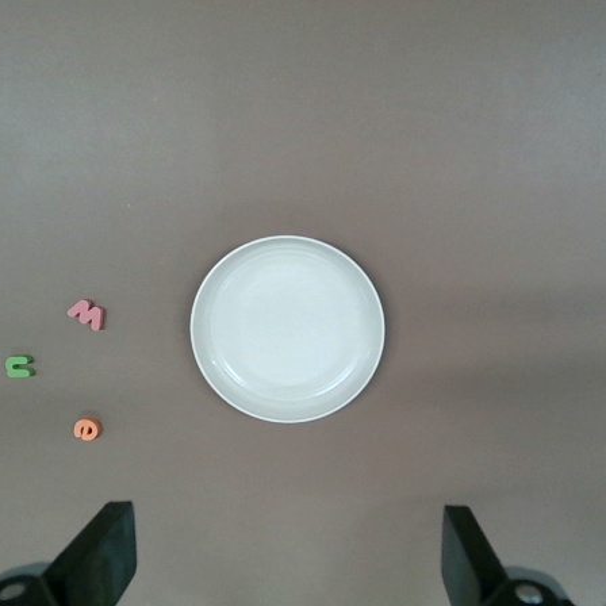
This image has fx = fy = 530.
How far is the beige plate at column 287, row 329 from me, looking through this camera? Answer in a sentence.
The depth of the beige plate at column 287, row 329 is 555 mm.
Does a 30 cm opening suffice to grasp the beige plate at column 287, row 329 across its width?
yes
